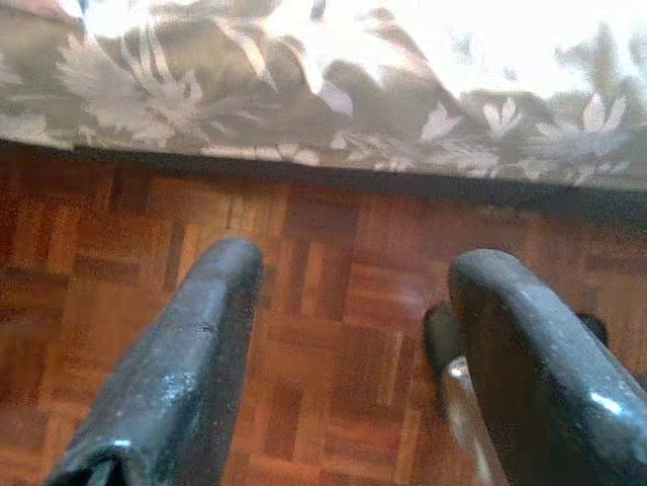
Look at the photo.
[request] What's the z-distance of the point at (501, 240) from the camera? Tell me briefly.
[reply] The point at (501, 240) has a depth from the camera of 26.8 in.
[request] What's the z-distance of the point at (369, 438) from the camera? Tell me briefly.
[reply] The point at (369, 438) has a depth from the camera of 27.5 in.
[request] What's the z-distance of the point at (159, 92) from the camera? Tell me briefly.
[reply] The point at (159, 92) has a depth from the camera of 13.6 in.
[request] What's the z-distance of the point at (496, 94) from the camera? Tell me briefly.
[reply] The point at (496, 94) has a depth from the camera of 11.8 in.
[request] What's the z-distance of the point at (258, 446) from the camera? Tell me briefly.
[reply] The point at (258, 446) has a depth from the camera of 28.3 in.
